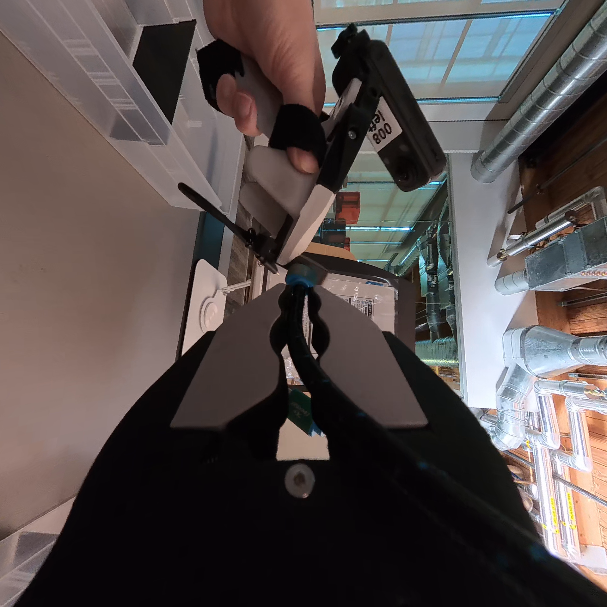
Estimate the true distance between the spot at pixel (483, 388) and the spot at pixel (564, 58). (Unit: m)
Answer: Approximately 2.74 m.
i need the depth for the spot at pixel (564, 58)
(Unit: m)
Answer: The spot at pixel (564, 58) sits about 1.88 m away.
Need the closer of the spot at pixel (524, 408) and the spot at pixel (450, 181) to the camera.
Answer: I'd say the spot at pixel (524, 408).
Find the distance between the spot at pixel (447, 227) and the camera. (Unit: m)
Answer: Maybe 3.75 m.
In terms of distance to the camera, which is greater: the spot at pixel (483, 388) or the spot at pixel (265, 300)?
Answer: The spot at pixel (483, 388) is farther.
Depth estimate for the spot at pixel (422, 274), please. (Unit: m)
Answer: Depth: 4.63 m.
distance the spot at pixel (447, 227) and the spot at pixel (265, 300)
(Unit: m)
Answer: I'd say 4.37 m.
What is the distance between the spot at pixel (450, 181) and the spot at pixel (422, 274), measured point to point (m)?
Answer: About 1.87 m apart.
